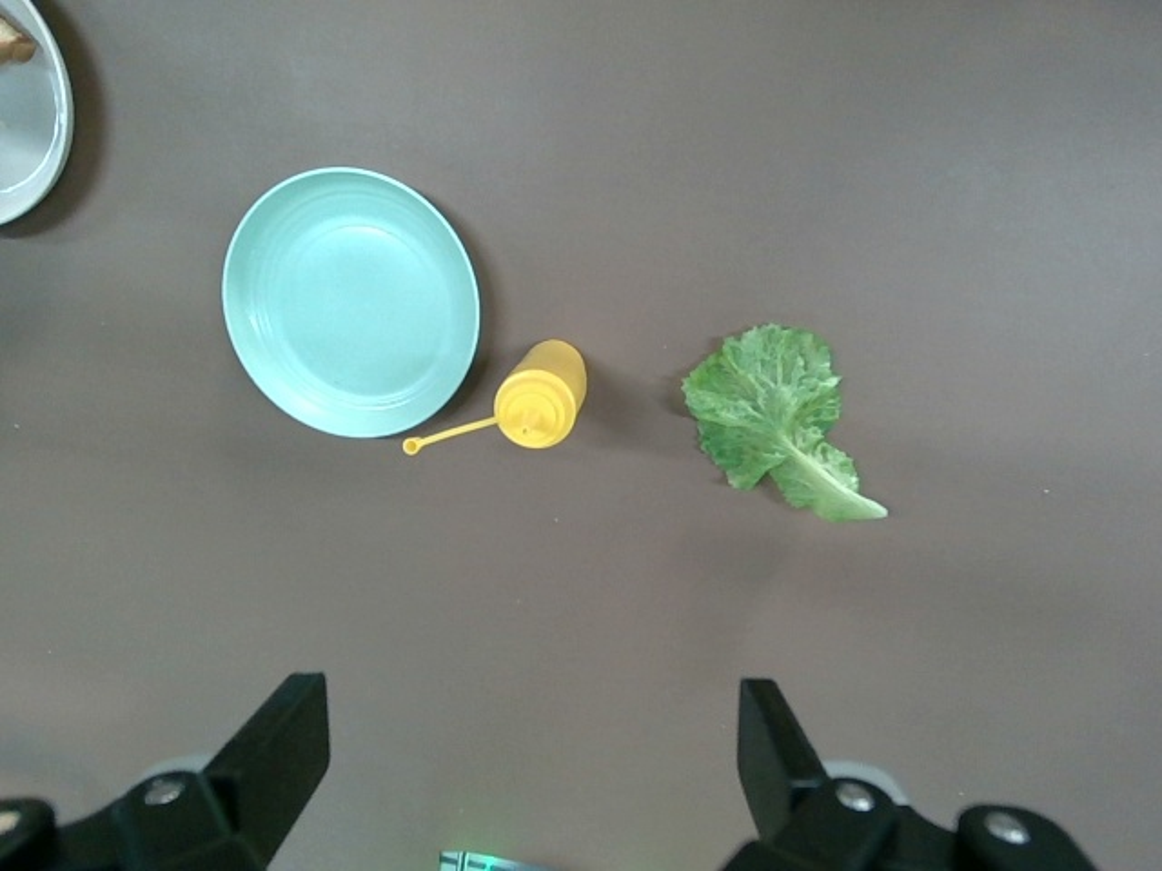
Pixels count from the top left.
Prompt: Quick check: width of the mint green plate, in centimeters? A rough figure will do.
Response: 20 cm.

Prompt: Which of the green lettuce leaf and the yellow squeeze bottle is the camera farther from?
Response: The green lettuce leaf.

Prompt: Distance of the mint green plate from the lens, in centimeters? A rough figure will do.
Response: 54 cm.

